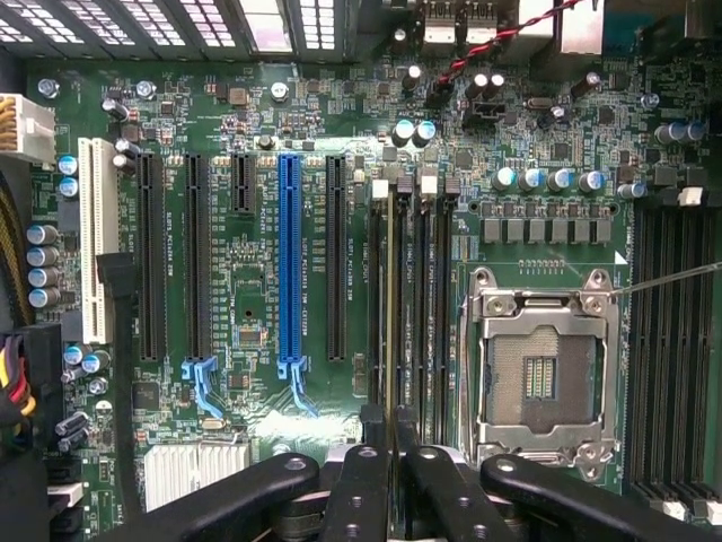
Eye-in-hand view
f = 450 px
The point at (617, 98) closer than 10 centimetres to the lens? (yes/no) no
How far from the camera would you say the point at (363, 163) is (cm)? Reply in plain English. From the viewpoint of this photo, the point at (363, 163) is 20.1 centimetres away.
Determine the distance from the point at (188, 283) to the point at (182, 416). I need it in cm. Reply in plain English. Going straight from the point at (188, 283) to the point at (182, 416) covers 6.1 centimetres.
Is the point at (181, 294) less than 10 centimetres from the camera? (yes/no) no
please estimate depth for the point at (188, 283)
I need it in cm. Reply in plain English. Looking through the camera, the point at (188, 283) is about 19.9 centimetres away.
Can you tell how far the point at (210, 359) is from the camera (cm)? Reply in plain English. The camera sees the point at (210, 359) at a depth of 19.9 centimetres.
